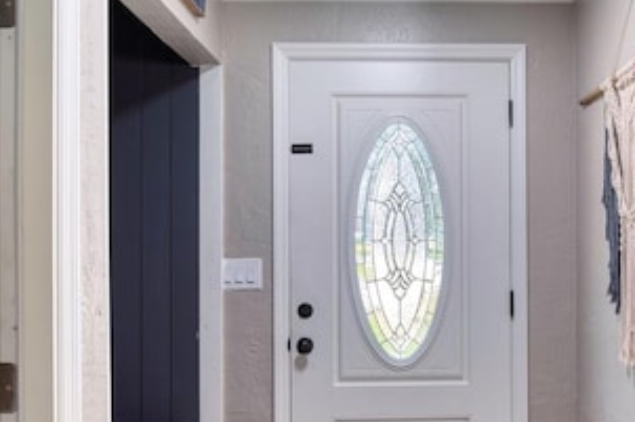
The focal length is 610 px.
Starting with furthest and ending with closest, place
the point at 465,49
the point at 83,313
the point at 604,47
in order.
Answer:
the point at 465,49
the point at 604,47
the point at 83,313

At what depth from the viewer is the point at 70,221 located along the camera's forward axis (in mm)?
1378

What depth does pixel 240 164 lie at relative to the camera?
2.63 metres

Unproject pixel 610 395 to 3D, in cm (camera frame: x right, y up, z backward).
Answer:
(105, -66, -202)

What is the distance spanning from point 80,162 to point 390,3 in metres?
1.57

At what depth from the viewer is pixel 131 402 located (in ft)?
8.41

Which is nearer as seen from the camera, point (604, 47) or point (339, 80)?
point (604, 47)

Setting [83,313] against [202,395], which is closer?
[83,313]

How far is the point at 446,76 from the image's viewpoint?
253 centimetres

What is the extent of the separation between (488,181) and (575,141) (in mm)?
403

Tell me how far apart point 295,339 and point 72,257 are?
133 centimetres

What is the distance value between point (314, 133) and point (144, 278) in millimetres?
909

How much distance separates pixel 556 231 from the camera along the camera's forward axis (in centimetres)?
246

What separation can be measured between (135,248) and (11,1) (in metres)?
1.40

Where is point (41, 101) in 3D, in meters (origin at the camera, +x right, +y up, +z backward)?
(-0.54, 0.22, -1.35)

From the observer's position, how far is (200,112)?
104 inches

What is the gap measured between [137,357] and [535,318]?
163 cm

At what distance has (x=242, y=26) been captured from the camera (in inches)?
104

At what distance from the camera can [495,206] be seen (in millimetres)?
2489

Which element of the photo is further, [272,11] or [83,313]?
[272,11]

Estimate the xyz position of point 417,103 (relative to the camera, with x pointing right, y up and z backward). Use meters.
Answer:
(0.43, 0.45, -2.55)

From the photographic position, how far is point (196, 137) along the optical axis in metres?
2.62

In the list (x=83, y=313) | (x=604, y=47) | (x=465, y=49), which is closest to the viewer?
(x=83, y=313)
